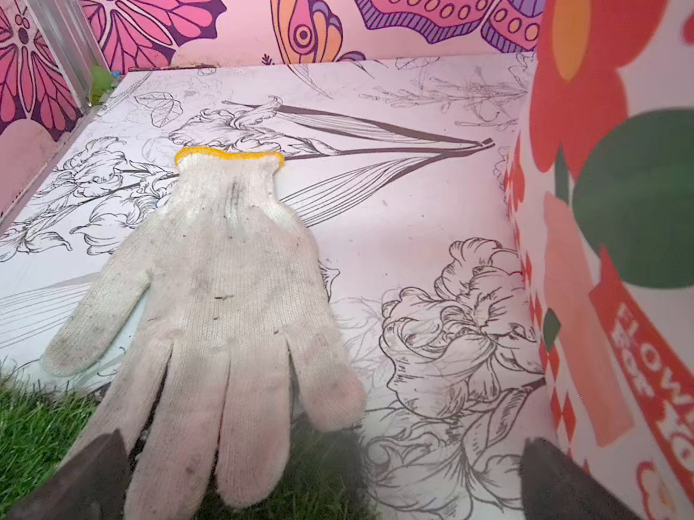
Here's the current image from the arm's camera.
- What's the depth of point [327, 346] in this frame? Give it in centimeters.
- 19.5 cm
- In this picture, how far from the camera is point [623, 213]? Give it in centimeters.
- 10.4 cm
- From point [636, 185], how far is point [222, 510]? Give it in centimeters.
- 16.0 cm
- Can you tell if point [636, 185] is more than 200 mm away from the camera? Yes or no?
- No
